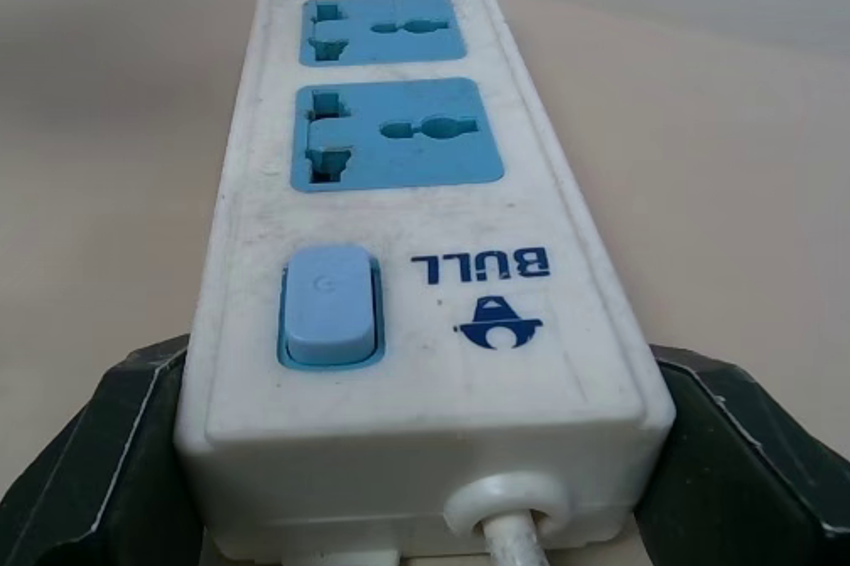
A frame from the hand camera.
What's the actual width across the blue switch? I need it in cm. Roughly is fine. Format: JSON
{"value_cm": 1}

I want to know how far the blue switch is from the camera. I need it in cm. Roughly is fine. Format: JSON
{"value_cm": 8}

Give me the range from the camera to the power strip. I need it in cm. Roughly is fine. Format: JSON
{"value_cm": 8}

